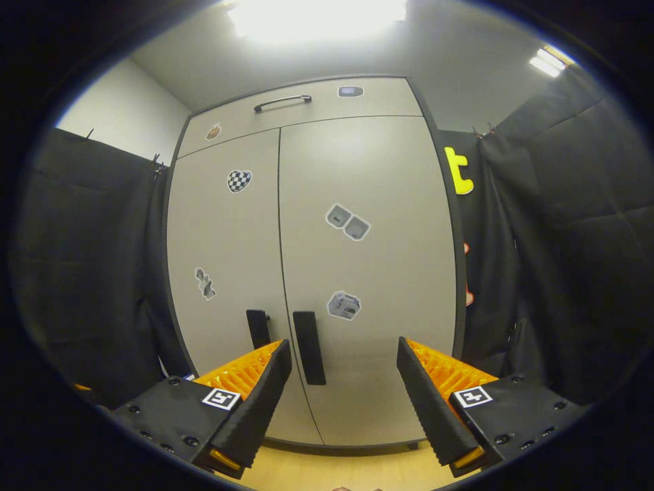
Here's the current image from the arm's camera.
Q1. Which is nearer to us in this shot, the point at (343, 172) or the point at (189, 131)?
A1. point at (343, 172)

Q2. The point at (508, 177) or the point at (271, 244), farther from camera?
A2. point at (508, 177)

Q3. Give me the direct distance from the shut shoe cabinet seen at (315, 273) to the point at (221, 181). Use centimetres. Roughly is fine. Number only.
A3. 25

